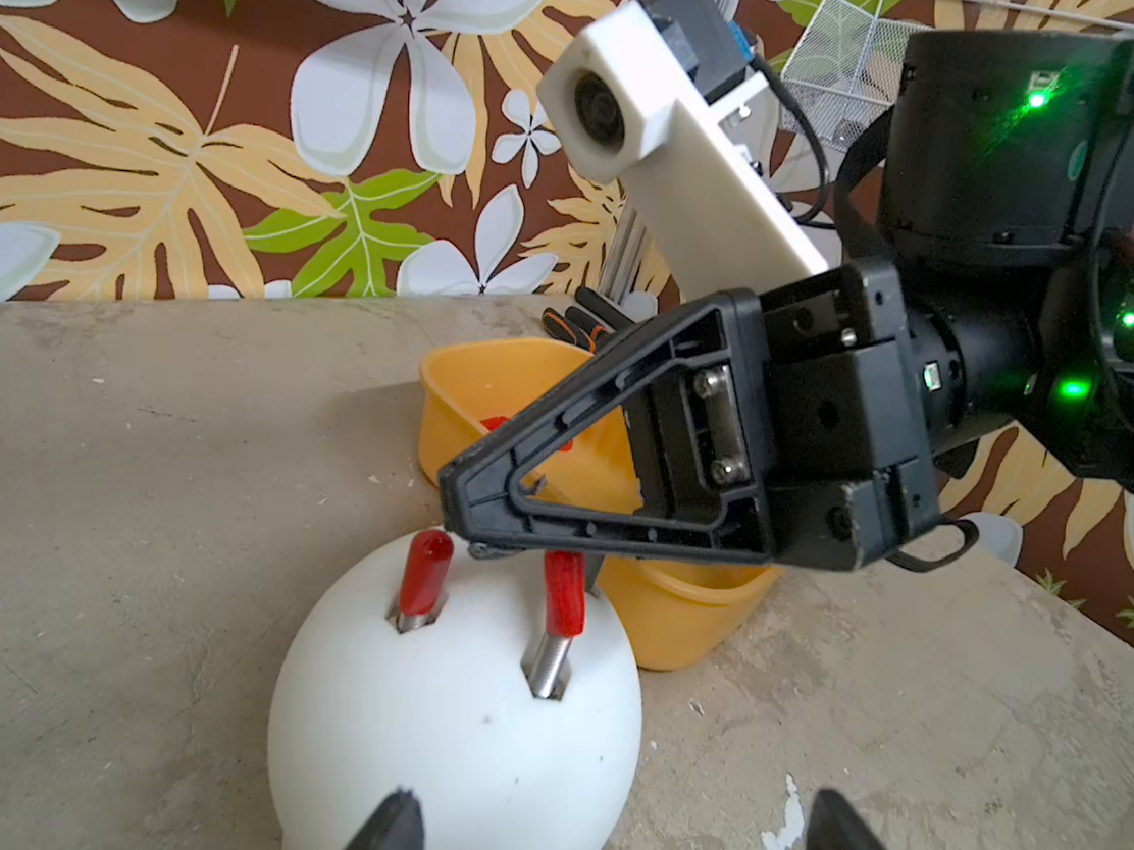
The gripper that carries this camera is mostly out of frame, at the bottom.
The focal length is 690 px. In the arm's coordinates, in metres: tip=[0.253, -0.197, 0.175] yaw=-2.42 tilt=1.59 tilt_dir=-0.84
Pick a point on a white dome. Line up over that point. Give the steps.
White dome: at (454, 741)
Spot straight below the gripper: below the picture
Error right in the picture: about -0.024 m
Error up in the picture: about 0.062 m
Picture right, in the arm's axes = (cos(yaw), sin(yaw)) = (cos(-2.42), sin(-2.42)) = (-0.751, -0.661)
Picture up, in the arm's axes = (-sin(yaw), cos(yaw)) = (0.661, -0.751)
Move = error right * picture right + error up * picture up = -0.024 * (-0.751, -0.661) + 0.062 * (0.661, -0.751) = (0.059, -0.031) m
Target = tip + move = (0.253, -0.197) + (0.059, -0.031) = (0.312, -0.228) m
Distance to move = sqrt(0.059^2 + (-0.031)^2) = 0.067 m
Already lined up (within 0.02 m)? 0.067 >= 0.02, so no
